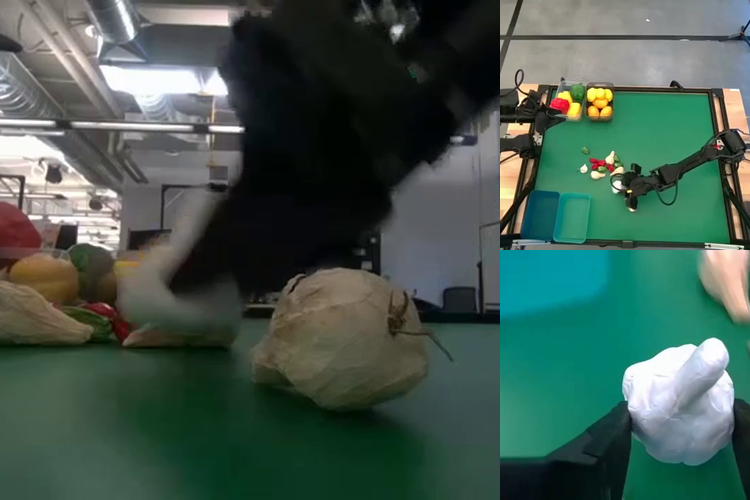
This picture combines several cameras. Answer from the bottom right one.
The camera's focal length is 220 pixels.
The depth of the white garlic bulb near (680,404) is 8.8 cm.
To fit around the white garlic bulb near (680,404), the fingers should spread 4.4 cm.
